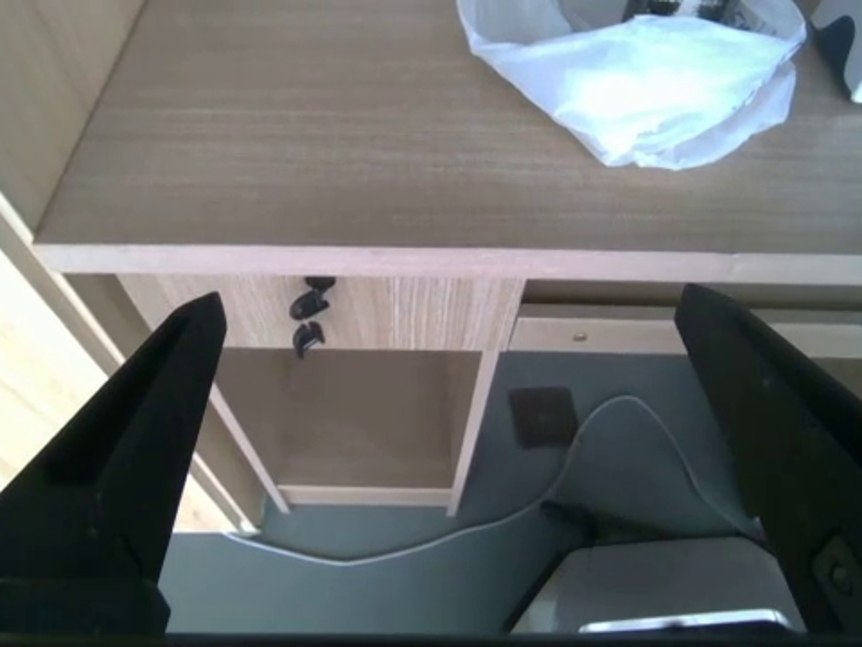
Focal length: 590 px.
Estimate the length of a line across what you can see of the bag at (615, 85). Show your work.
Actual size ≈ 18.2 cm
Endpoints: (514, 85), (794, 85)
Apparent size = 794 − 514 = 280 px
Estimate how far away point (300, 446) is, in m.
0.86
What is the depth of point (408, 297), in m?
0.41
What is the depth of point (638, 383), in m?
1.01
